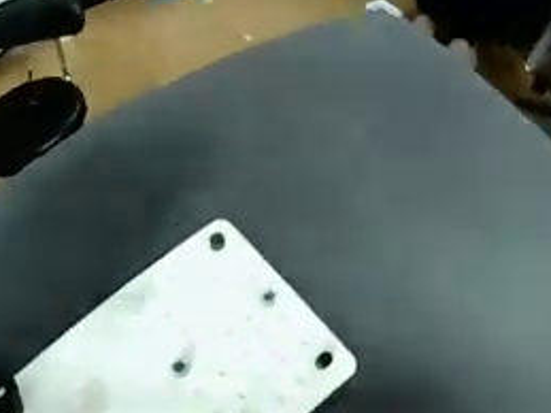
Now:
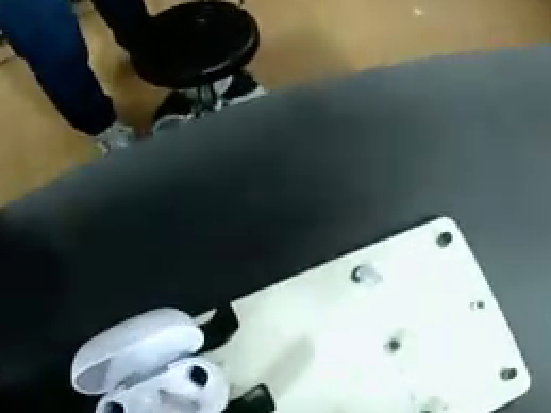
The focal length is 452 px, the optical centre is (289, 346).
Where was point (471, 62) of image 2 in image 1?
[241, 60]
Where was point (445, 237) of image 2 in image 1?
[217, 239]
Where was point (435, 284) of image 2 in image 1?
[218, 289]
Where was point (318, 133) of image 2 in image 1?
[87, 178]
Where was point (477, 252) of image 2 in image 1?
[258, 242]
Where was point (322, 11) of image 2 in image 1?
[154, 63]
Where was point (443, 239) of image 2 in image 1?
[216, 241]
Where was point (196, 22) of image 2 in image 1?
[30, 105]
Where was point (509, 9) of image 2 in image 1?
[338, 10]
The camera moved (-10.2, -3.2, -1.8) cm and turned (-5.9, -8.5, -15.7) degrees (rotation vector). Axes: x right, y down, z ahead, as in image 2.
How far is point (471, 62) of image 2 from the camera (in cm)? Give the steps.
Same point in image 1: (241, 60)
Lens distortion: too large to triangulate
Depth ≈ 39.6 cm
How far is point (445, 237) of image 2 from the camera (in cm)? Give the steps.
Same point in image 1: (217, 239)
Lens distortion: too large to triangulate
Depth ≈ 34.6 cm
